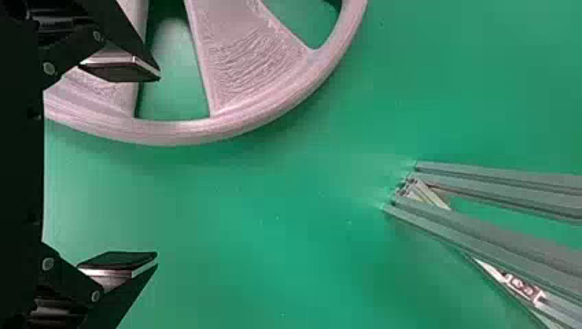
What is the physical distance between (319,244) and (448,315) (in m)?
0.176

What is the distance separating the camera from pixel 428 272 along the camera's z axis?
306 mm

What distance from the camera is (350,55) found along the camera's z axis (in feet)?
0.865

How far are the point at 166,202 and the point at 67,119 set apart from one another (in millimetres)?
88

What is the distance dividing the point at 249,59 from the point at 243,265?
0.560 feet

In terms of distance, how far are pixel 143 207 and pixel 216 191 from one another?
0.186ft

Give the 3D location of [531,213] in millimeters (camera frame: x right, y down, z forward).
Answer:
(151, 29, 185)

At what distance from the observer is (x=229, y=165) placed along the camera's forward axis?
0.245 m

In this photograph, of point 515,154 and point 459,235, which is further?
point 515,154

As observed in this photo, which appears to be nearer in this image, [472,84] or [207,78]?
[207,78]

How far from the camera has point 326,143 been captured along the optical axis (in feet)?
0.869

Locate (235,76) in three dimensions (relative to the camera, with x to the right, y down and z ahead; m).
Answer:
(-0.044, -0.070, 0.226)

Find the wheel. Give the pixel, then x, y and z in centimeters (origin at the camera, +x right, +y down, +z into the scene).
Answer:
[254,117], at (-2.7, -3.5, 20.8)

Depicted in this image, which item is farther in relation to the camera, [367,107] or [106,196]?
[367,107]

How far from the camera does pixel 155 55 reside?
226 millimetres

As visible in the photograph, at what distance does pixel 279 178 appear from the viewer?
257mm

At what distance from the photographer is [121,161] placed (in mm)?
224

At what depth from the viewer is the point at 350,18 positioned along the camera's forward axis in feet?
0.724
